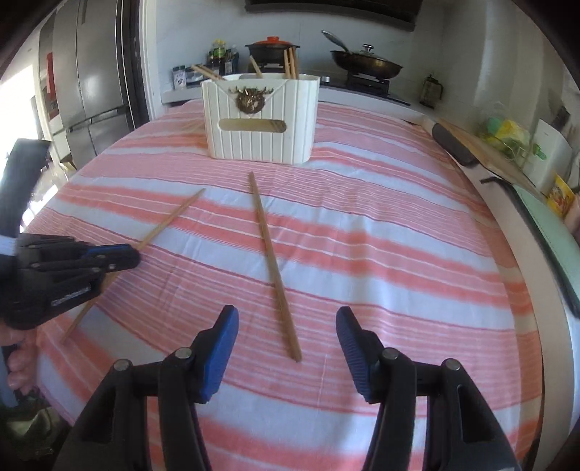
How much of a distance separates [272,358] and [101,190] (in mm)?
367

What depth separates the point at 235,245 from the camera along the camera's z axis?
199 millimetres

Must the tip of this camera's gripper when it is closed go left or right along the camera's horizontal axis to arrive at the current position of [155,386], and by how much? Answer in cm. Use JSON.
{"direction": "left", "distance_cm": 4.9}

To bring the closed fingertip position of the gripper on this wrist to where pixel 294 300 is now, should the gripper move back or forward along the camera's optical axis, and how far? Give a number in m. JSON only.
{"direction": "forward", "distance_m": 0.037}

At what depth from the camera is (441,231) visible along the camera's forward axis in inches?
8.89

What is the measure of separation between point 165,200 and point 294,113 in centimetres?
19.4

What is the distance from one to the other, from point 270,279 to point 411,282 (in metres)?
0.126

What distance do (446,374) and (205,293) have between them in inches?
6.46

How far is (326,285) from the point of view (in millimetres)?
176

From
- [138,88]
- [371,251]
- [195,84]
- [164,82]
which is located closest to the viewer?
[371,251]

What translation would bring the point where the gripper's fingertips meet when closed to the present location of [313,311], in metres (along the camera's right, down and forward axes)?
(0.019, 0.008, 0.032)

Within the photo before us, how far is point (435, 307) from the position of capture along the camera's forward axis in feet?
0.528

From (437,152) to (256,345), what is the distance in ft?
1.920

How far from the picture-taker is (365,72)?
644 mm

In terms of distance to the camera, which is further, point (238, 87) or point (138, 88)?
point (138, 88)

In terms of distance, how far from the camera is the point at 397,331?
148 millimetres

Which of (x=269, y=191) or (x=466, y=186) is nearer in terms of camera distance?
(x=269, y=191)

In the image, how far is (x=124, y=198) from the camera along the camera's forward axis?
0.811ft

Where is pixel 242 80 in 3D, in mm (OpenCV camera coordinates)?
(-54, -211, 214)

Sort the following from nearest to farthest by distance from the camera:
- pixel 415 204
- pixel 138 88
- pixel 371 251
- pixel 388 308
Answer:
pixel 388 308
pixel 371 251
pixel 415 204
pixel 138 88

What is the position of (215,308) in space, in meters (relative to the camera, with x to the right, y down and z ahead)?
(-0.053, 0.043, 0.157)

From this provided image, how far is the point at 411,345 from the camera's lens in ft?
0.458

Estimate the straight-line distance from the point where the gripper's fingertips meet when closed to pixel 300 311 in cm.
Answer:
3.3

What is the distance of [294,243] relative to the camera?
0.671ft

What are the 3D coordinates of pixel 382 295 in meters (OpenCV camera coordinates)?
(0.079, 0.037, 0.169)

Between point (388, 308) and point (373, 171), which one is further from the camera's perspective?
point (373, 171)

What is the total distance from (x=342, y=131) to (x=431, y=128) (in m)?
0.366
